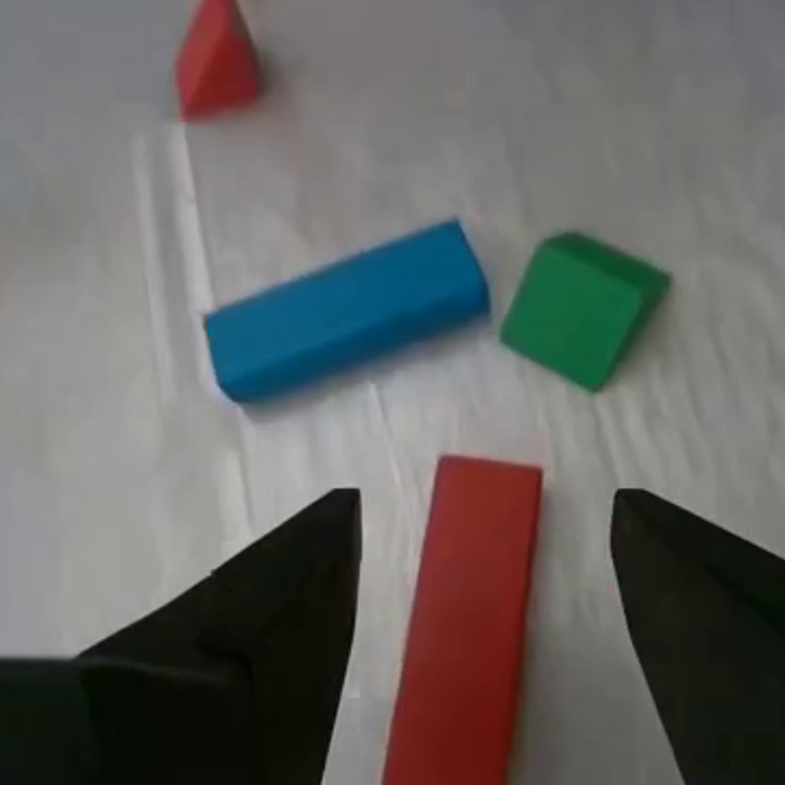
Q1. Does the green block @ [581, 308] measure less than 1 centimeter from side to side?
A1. No

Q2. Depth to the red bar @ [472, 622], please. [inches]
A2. 5.9 inches

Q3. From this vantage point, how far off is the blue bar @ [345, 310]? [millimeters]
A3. 185 millimeters

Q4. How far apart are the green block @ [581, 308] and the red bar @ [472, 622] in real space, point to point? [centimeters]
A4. 8.0 centimeters

